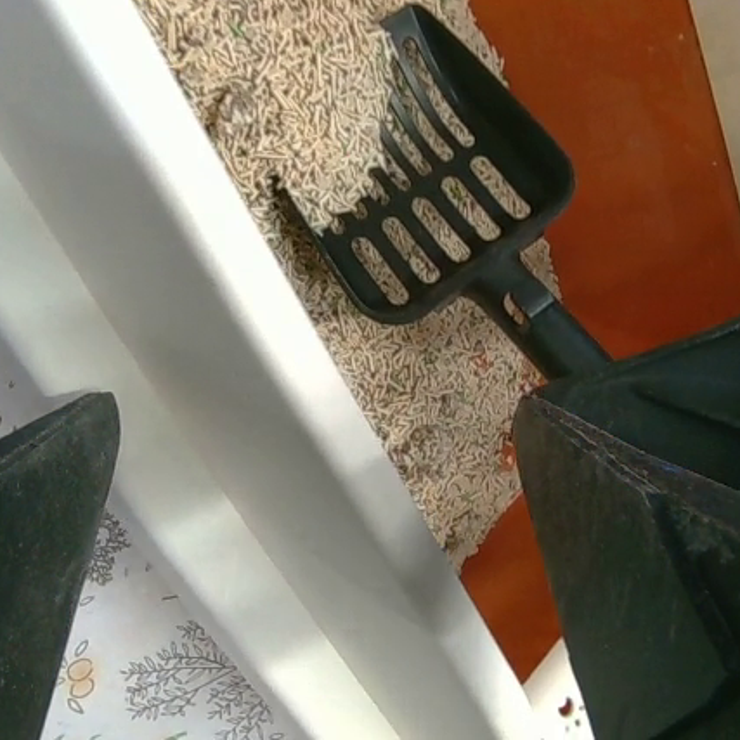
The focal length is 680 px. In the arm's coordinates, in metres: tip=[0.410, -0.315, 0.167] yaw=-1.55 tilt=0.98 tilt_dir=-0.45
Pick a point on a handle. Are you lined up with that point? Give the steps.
Handle: at (550, 333)
Where the gripper would land, going straight down: (143, 367)
Error right in the image ≈ 0.130 m
Error up in the image ≈ 0.013 m
Image right, in the arm's axes = (cos(yaw), sin(yaw)) = (cos(-1.55), sin(-1.55)) = (0.021, -1.000)
Image up, in the arm's axes = (-sin(yaw), cos(yaw)) = (1.000, 0.021)
Move = error right × image right + error up × image up = 0.130 × (0.021, -1.000) + 0.013 × (1.000, 0.021) = (0.016, -0.130) m
Target = tip + move = (0.410, -0.315) + (0.016, -0.130) = (0.426, -0.445) m
Length of the move = √(0.016² + (-0.130)²) = 0.131 m
Lined up (within 0.02 m)? 0.131 ≥ 0.02, so no
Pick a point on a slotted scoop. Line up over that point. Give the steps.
Slotted scoop: at (472, 184)
Where the gripper would land, going straight down: (143, 367)
Error right in the image ≈ 0.135 m
Error up in the image ≈ 0.075 m
Image right, in the arm's axes = (cos(yaw), sin(yaw)) = (cos(-1.55), sin(-1.55)) = (0.021, -1.000)
Image up, in the arm's axes = (-sin(yaw), cos(yaw)) = (1.000, 0.021)
Move = error right × image right + error up × image up = 0.135 × (0.021, -1.000) + 0.075 × (1.000, 0.021) = (0.078, -0.133) m
Target = tip + move = (0.410, -0.315) + (0.078, -0.133) = (0.488, -0.448) m
Length of the move = √(0.078² + (-0.133)²) = 0.154 m
Lined up to begin with (within 0.02 m)? 0.154 ≥ 0.02, so no
